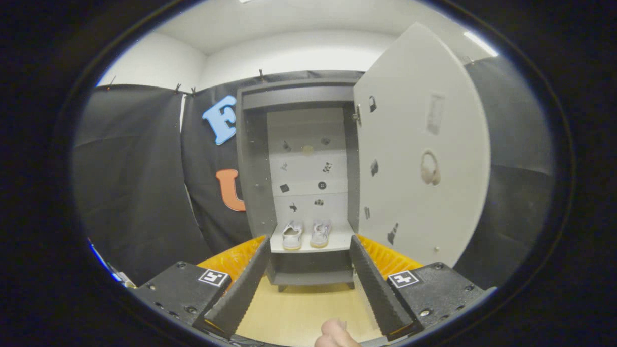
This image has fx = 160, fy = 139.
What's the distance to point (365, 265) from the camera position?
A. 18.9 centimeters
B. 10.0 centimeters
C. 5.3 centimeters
B. 10.0 centimeters
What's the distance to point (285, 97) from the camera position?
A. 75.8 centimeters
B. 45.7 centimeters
B. 45.7 centimeters
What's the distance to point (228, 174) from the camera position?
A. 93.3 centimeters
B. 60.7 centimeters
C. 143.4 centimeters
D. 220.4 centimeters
A. 93.3 centimeters
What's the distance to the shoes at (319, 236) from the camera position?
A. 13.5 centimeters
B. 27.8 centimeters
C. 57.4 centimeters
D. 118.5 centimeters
C. 57.4 centimeters
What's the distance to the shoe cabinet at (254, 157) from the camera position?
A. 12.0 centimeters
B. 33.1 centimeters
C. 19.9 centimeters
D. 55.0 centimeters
D. 55.0 centimeters
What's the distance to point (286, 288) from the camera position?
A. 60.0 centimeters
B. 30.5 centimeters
A. 60.0 centimeters
